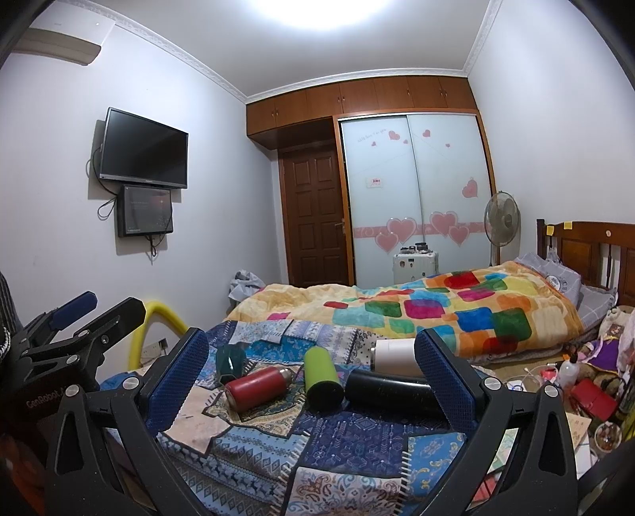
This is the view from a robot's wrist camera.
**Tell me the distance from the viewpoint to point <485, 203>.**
about 1.88 m

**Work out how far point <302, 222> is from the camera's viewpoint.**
about 3.12 m

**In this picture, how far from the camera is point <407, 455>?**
about 0.24 m

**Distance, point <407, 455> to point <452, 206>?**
about 2.28 m

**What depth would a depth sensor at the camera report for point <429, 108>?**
about 1.88 m

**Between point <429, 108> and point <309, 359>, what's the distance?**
about 2.54 m

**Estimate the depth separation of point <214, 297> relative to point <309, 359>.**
about 1.42 m

